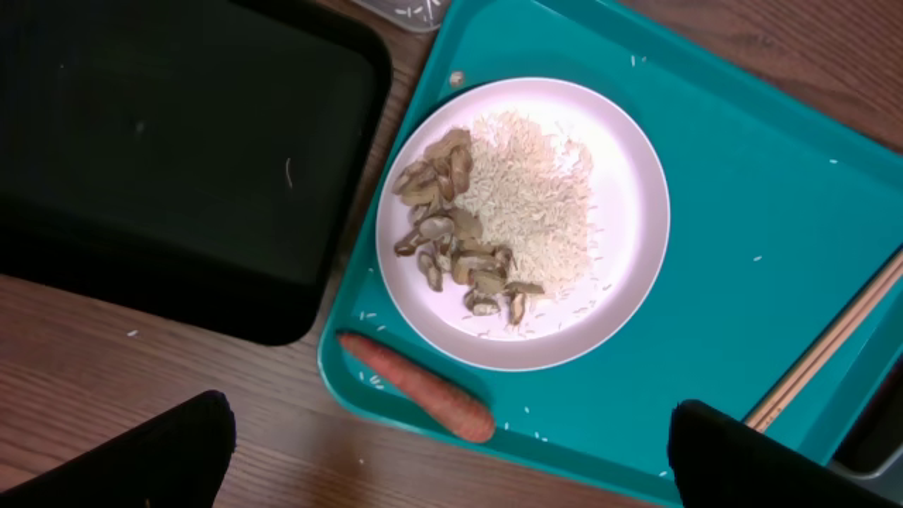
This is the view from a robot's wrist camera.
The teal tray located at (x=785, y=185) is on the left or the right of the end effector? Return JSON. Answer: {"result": "right"}
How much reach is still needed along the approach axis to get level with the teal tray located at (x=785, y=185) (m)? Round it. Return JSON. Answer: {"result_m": 0.24}
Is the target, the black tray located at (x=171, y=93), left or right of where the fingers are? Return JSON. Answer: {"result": "left"}
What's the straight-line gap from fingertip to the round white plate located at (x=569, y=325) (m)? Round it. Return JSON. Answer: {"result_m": 0.24}
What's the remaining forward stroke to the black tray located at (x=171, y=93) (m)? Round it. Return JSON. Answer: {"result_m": 0.20}
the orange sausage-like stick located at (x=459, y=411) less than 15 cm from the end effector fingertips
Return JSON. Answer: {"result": false}
